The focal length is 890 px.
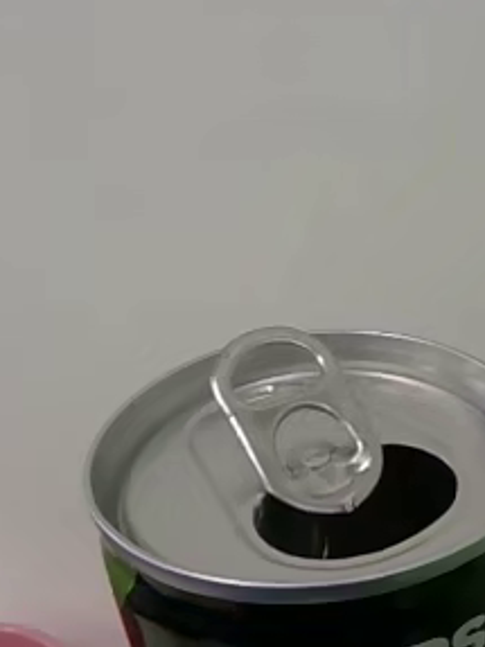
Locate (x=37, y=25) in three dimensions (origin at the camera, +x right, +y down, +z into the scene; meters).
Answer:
(-0.056, -0.082, 0.269)

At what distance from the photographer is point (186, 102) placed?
0.809 feet

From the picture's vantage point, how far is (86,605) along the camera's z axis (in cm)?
36.7

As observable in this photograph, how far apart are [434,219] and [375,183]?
17 millimetres

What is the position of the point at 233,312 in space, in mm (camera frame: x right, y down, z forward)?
(-2, -3, 258)

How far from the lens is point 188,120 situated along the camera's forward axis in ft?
0.813

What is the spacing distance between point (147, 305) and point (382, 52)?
0.107 meters

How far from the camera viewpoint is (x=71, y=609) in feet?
1.232

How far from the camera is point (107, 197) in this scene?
0.273 metres

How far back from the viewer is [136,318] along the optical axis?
0.284 metres

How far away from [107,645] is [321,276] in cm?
21.4

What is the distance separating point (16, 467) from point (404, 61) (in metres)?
0.229

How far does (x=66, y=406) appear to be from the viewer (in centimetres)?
32.3

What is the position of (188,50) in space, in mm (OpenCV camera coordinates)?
(-13, -69, 242)

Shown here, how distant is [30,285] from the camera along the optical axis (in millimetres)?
311

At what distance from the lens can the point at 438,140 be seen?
0.687ft
